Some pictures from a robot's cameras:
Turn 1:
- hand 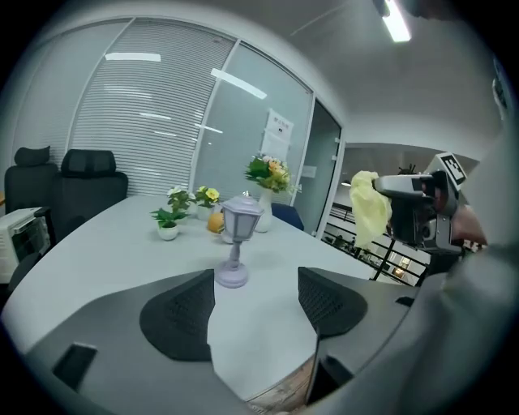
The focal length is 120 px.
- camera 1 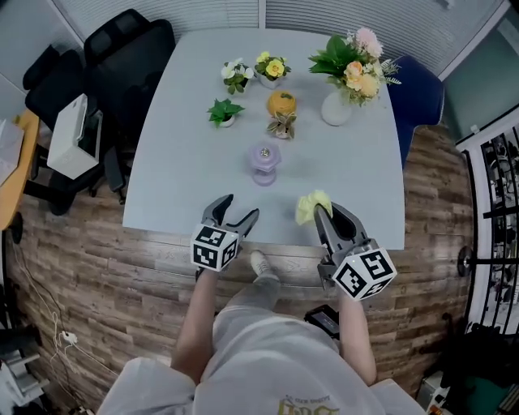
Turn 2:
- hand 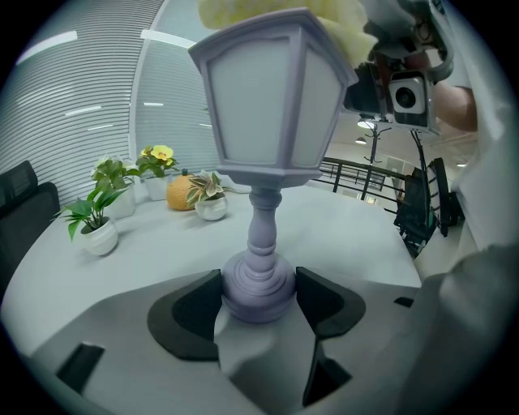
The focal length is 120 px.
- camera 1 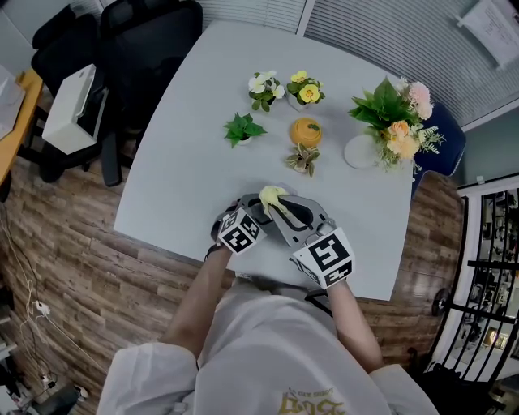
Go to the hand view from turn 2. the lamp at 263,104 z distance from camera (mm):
31
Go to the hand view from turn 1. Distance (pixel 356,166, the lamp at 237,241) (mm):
2798
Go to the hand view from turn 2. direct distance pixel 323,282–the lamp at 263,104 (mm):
89
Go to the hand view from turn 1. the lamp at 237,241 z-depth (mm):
221
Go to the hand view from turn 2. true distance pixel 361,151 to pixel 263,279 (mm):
4781
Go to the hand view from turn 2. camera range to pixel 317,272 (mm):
72
